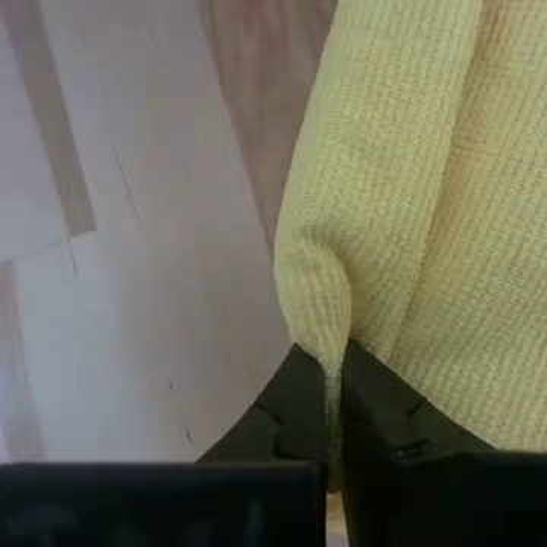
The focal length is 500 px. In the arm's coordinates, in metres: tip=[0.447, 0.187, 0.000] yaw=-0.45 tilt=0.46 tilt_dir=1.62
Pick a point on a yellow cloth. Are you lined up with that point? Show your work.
Yellow cloth: at (515, 230)
Where the gripper would land: (317, 355)
Gap right in the picture ≈ 0.043 m
Gap up in the picture ≈ 0.028 m
Picture right, in the arm's axes = (cos(yaw), sin(yaw)) = (cos(-0.45), sin(-0.45)) = (0.900, -0.435)
Picture up, in the arm's axes = (-sin(yaw), cos(yaw)) = (0.435, 0.900)
Move = gap right * picture right + gap up * picture up = 0.043 * (0.900, -0.435) + 0.028 * (0.435, 0.900) = (0.051, 0.006) m
Target = tip + move = (0.447, 0.187) + (0.051, 0.006) = (0.498, 0.193) m
Length of the move = sqrt(0.051^2 + 0.006^2) = 0.051 m
Lined up (within 0.02 m)? 0.051 >= 0.02, so no
